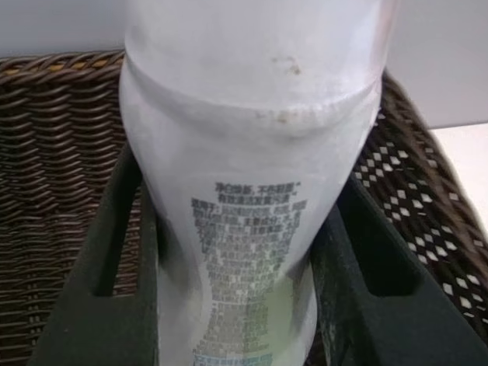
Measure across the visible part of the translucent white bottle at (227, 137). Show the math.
Real span ≈ 5.1 cm
Opposite edges: (128, 136), (363, 140)
Apparent span = √((363 − 128)² + (140 − 136)²) = 235 px
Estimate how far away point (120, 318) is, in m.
0.10
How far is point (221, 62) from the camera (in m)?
0.10
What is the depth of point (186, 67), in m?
0.10
